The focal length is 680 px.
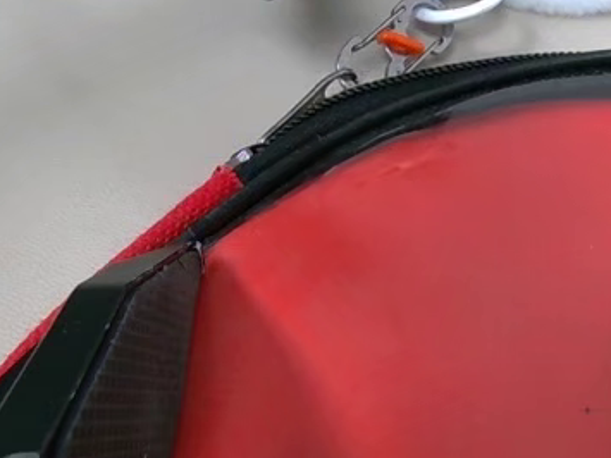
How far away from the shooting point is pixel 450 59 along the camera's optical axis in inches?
6.11

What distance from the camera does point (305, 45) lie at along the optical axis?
0.159 m

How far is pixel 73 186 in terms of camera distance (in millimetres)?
142

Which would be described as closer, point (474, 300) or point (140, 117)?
point (474, 300)

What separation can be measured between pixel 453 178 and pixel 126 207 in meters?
0.065

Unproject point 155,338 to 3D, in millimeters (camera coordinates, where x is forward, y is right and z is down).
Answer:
(84, -18, 13)

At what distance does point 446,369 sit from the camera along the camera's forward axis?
97 millimetres

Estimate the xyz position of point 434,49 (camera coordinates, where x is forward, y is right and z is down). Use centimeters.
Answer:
(15.5, 3.0, -4.2)

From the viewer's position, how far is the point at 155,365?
8.4cm

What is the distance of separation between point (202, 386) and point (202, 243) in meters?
0.024

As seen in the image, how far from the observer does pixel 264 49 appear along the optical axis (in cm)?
16.0

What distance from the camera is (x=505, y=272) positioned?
4.13 inches

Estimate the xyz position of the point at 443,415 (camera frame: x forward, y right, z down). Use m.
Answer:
(0.093, 0.019, 0.026)

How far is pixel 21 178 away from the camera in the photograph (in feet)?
0.471

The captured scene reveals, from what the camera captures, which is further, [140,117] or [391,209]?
[140,117]

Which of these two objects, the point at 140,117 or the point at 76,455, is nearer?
the point at 76,455

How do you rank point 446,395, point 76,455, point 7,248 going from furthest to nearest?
point 7,248, point 446,395, point 76,455

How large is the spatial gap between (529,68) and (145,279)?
0.270 ft

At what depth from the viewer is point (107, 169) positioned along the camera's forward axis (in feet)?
0.472

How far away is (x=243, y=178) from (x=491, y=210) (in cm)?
4.1

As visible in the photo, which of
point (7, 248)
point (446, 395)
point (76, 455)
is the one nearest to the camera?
point (76, 455)

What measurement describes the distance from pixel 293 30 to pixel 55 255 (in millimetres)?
75
